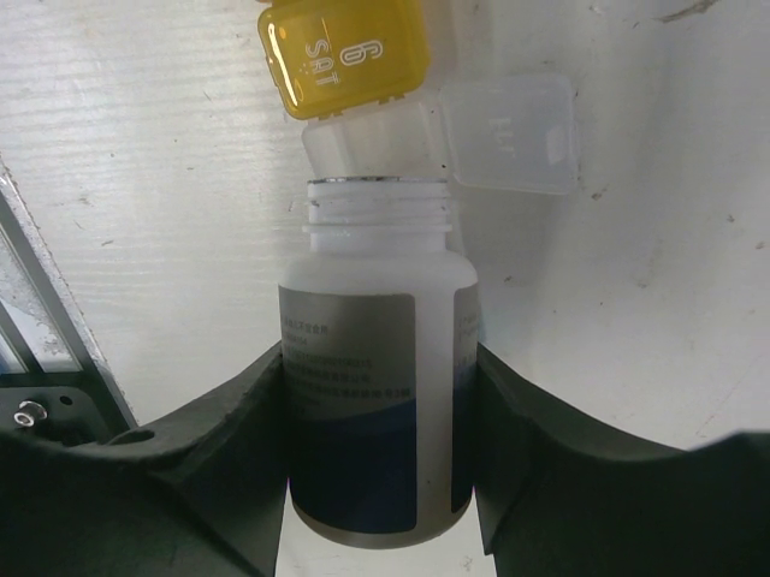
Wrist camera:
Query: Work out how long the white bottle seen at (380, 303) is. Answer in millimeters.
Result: 83 millimeters
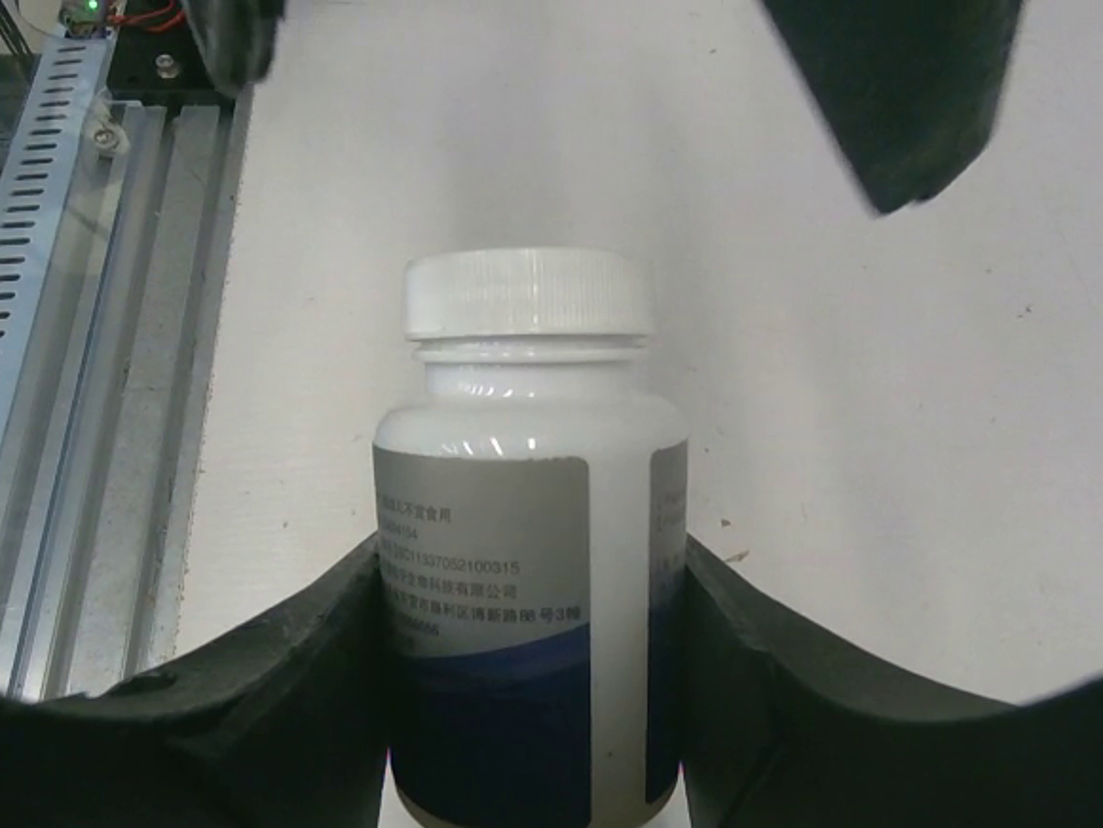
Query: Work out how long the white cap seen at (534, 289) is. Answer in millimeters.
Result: 35 millimeters
